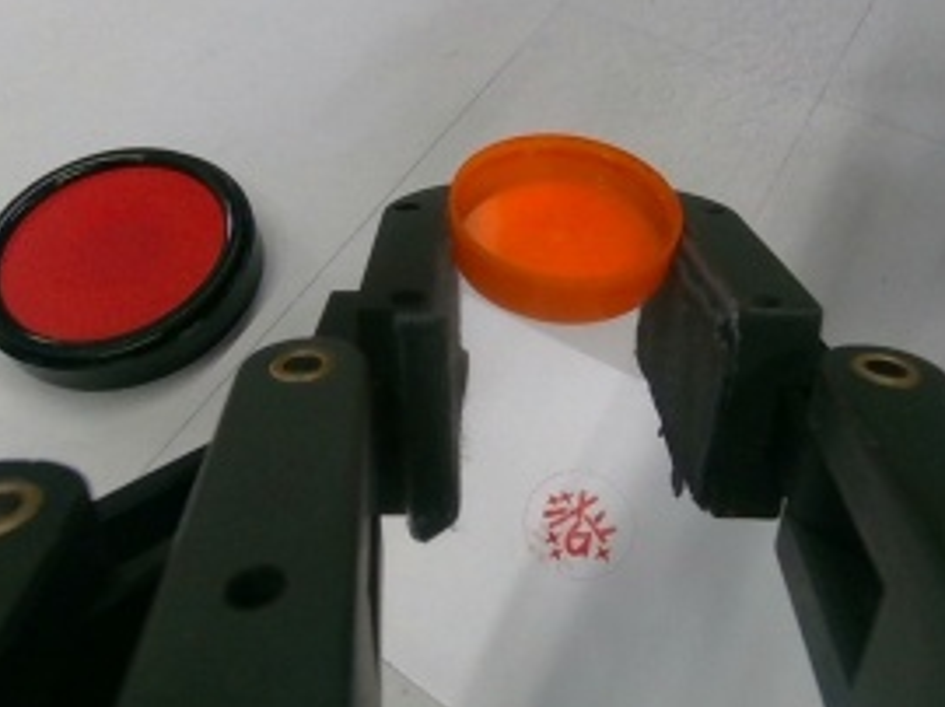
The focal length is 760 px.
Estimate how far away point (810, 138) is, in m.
0.22
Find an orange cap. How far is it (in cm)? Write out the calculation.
Pixel: (547, 190)
Endpoints: (453, 227), (680, 227)
Size in pixels = 680 - 453 = 227 px
Real size: about 3.1 cm
Distance = focal length * real size / size in pixels = 760 * 3.1 / 227 = 10.4 cm
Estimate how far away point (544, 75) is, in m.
0.24
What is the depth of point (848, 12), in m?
0.26
